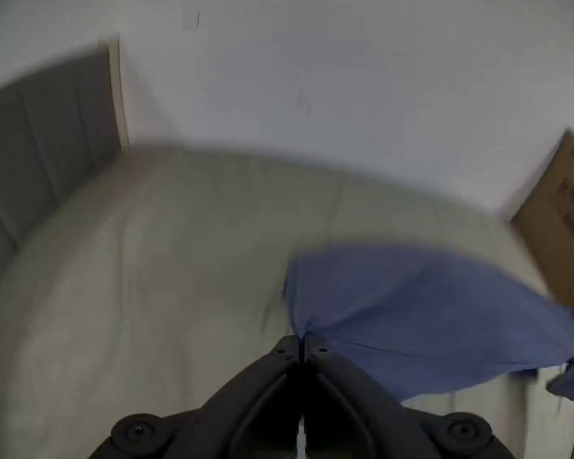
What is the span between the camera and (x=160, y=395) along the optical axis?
0.632 feet

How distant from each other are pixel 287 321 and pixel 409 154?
1.923 ft

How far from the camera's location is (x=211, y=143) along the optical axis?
2.170 ft

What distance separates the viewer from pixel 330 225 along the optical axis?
446 millimetres

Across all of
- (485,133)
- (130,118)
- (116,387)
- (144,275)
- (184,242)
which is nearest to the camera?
(116,387)

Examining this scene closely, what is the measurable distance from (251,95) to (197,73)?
172mm

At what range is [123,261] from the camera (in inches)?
12.41

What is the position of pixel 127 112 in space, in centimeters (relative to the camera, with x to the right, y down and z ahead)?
(-53.6, -39.6, 60.4)

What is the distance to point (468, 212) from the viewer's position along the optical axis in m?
0.609

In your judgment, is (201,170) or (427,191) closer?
(201,170)

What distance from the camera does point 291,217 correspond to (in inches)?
17.58

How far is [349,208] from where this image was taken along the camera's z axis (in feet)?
1.636

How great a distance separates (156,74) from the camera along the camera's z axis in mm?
522

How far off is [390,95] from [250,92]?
1.197 ft

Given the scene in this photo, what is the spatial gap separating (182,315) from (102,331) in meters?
0.119

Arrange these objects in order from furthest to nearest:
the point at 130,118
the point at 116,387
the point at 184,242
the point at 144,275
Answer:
the point at 130,118 > the point at 184,242 > the point at 144,275 > the point at 116,387

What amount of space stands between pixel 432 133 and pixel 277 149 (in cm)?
45.6

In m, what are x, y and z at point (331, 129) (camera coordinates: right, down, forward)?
(0.119, -0.276, 0.600)

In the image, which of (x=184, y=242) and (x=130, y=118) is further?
(x=130, y=118)

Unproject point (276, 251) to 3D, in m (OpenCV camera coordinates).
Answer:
(-0.017, 0.036, 0.378)

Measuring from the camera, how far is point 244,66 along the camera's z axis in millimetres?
507

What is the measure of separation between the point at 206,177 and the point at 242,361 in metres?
0.413

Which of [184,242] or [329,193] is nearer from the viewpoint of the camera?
[184,242]
